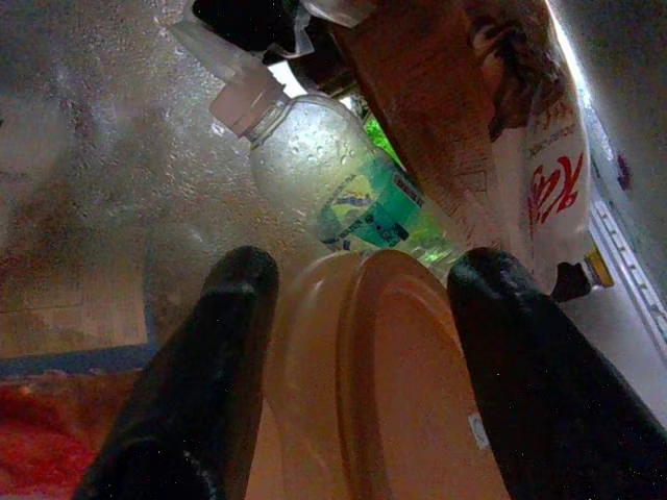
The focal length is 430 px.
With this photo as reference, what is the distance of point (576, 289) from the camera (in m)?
0.450

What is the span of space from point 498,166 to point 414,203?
2.66 inches

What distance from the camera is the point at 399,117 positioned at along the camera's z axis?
0.240 meters

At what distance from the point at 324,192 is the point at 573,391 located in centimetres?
14.6

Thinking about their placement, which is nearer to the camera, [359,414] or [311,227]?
[359,414]

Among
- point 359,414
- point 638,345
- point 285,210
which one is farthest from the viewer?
point 638,345

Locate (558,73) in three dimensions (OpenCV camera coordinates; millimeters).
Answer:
(137, -109, 261)

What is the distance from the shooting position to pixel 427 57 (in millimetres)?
222

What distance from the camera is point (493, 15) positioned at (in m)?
0.211

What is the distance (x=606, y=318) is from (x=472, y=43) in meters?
0.433

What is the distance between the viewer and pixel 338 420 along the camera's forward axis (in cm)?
9.2

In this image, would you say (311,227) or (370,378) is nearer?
(370,378)

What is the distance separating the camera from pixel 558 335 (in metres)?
0.066

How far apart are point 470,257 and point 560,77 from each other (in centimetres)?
23.1

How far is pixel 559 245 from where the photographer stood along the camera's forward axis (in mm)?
333

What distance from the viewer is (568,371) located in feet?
0.202

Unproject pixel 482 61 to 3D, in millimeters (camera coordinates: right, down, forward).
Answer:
(75, -97, 219)

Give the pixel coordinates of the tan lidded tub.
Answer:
(387,385)
